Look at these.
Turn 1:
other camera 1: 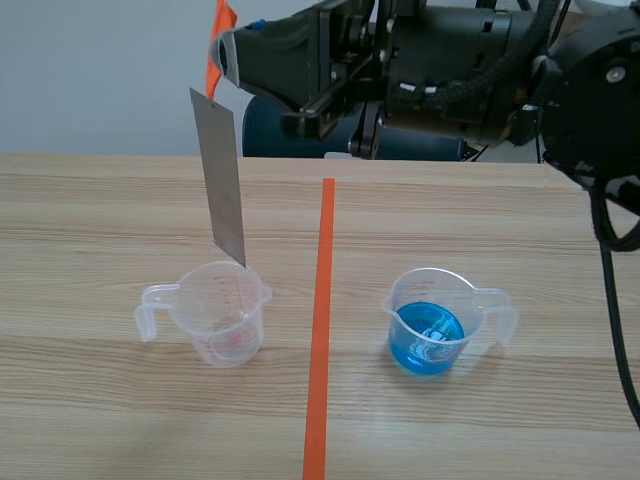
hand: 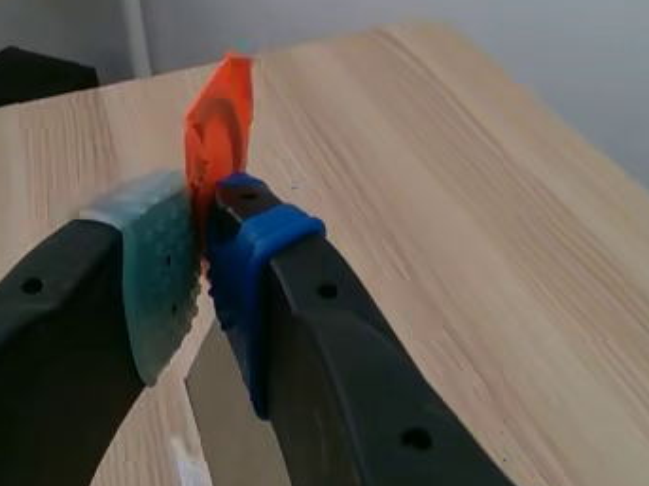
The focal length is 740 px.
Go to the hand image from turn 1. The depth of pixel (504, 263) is 557 millimeters.
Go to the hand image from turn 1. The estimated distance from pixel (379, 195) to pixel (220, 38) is 775 millimeters.
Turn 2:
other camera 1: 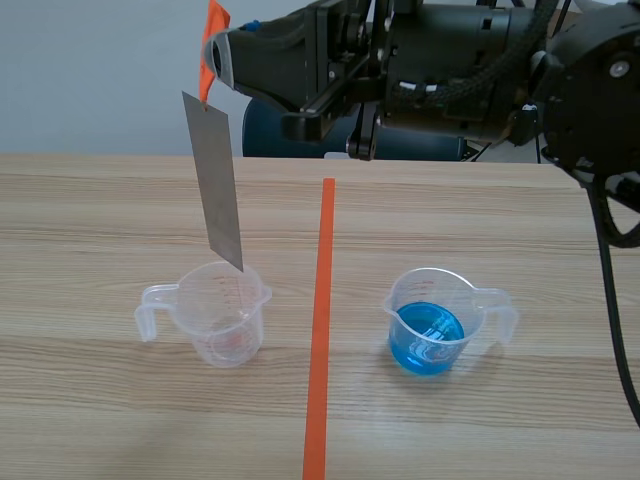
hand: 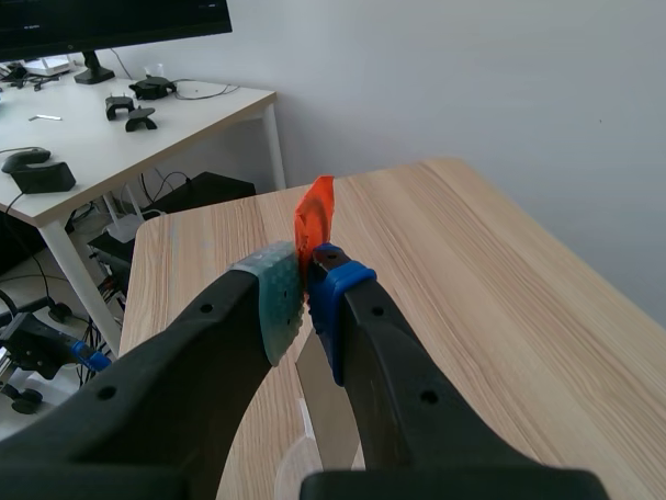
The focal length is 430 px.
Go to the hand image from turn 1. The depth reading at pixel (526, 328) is 512 millimeters.
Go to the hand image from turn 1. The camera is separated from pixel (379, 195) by 618 millimeters.
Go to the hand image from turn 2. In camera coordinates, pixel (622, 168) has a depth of 852 millimeters.
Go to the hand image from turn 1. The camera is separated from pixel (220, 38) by 1285 millimeters.
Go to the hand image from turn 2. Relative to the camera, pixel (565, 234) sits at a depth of 1000 millimeters.
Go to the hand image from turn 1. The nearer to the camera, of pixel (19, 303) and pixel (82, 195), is pixel (19, 303).
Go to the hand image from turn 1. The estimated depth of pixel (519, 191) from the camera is 620 millimeters.
